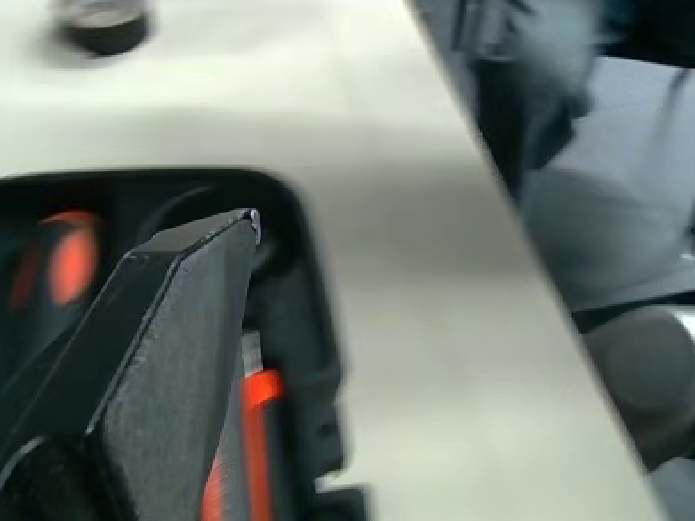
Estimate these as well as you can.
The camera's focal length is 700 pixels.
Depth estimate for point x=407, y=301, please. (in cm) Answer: 29 cm
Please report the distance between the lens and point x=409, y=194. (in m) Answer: 0.33 m
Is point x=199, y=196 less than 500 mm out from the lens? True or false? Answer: true
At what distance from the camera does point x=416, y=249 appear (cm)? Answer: 31 cm
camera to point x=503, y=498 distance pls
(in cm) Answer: 24 cm
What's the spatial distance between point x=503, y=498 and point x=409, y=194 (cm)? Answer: 15 cm
